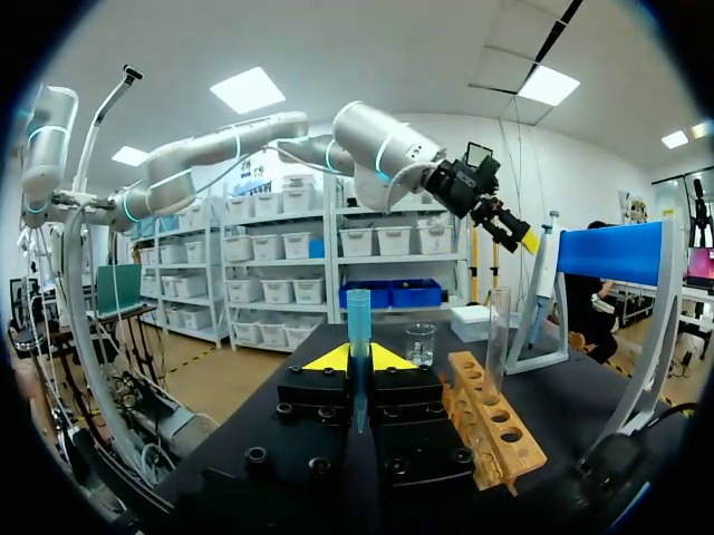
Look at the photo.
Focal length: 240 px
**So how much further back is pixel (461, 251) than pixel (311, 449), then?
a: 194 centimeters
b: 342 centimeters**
a: 194 centimeters

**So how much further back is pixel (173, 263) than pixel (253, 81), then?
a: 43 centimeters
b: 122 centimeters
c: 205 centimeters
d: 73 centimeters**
d: 73 centimeters

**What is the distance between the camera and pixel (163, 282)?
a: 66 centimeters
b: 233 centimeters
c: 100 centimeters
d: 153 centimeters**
b: 233 centimeters

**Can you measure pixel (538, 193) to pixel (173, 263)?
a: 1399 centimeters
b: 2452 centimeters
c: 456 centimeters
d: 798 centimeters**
c: 456 centimeters

